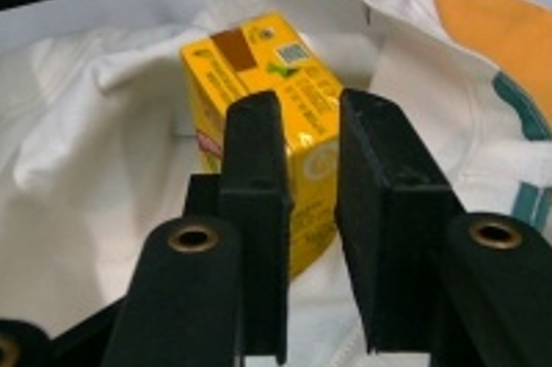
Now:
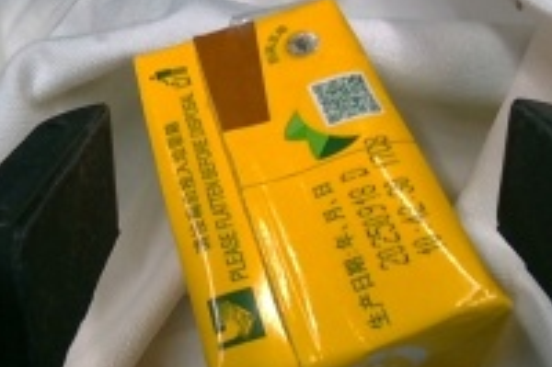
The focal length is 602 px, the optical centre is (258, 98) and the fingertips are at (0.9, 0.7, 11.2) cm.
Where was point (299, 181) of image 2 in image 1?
[277, 87]
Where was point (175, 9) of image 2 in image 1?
[177, 33]
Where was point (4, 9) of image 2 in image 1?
[34, 53]
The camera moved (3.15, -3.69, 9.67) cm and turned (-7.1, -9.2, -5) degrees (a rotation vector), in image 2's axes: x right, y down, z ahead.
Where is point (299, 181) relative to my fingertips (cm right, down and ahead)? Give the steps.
Match in image 1: (277, 87)
Lens distortion: small
Without the rotation = (277, 87) rotated by (7.1, 9.2, 5) degrees = (380, 17)
Disparity in y = 17 − 181 = -164 px
Pixels from centre = 17 − 98 = -81 px
Depth = (focal length × move down − pixels from centre × move ahead) ÷ disparity = (602 × (-3.69) − (-81) × 9.67) ÷ (-164) = (-2221.38 − (-783.27)) ÷ (-164) = -1438.11 ÷ (-164) = 8.8 cm
Right of the camera = (x − centre x) × depth ÷ focal length = (299 − 258) × 8.8 ÷ 602 = 0.6 cm
Down from the camera = (y − centre y) × depth ÷ focal length = (181 − 98) × 8.8 ÷ 602 = 1.2 cm
Offset = (right, down, depth) − fingertips = (0.6, 1.2, 8.8) − (0.9, 0.7, 11.2) = (-0.3, 0.5, -2.4) cm
Would the fingertips close on that exact spot? maybe
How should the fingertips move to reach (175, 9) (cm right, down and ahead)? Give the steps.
Match in image 1: (177, 33)
Lens distortion: small
Without the rotation = (177, 33) rotated by (7.1, 9.2, 5) degrees = (283, -46)
Disparity in x = 283 − 175 = 108 px
Pixels from centre = 283 − 258 = 25 px
Depth = (focal length × move right − pixels from centre × move ahead) ÷ disparity = (602 × 3.15 − 25 × 9.67) ÷ 108 = (1896.3 − 241.75) ÷ 108 = 1654.55 ÷ 108 = 15.3 cm
Right of the camera = (x − centre x) × depth ÷ focal length = (175 − 258) × 15.3 ÷ 602 = -2.1 cm
Down from the camera = (y − centre y) × depth ÷ focal length = (9 − 98) × 15.3 ÷ 602 = -2.3 cm
Offset = (right, down, depth) − fingertips = (-2.1, -2.3, 15.3) − (0.9, 0.7, 11.2) = (-3.0, -3.0, 4.1) cm
Would the fingertips close on that exact spot? no
